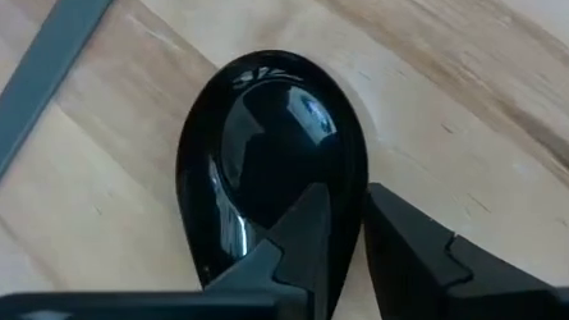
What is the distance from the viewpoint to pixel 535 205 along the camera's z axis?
0.334ft

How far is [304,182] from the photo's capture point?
11.0 cm

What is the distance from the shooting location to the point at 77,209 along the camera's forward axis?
142mm

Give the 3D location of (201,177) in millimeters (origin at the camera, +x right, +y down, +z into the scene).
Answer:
(-23, 5, 119)

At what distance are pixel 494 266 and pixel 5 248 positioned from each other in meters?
0.16

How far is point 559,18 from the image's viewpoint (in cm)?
9.4

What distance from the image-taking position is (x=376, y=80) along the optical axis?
4.25 inches

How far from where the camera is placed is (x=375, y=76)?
0.11 meters

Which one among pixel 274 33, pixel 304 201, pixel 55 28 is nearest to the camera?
pixel 304 201

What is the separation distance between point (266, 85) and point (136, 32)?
0.05 meters

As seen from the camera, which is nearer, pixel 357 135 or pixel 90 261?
pixel 357 135

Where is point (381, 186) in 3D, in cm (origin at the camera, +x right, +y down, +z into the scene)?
(2.4, 0.6, 10.2)

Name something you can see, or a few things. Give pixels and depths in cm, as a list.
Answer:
- black teardrop plate [266,168]: 11.2 cm

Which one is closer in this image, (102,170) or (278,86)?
(278,86)

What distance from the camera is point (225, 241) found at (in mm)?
118

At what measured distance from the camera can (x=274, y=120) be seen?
0.361 feet

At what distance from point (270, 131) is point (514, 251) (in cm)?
7.1

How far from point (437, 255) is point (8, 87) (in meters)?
0.14
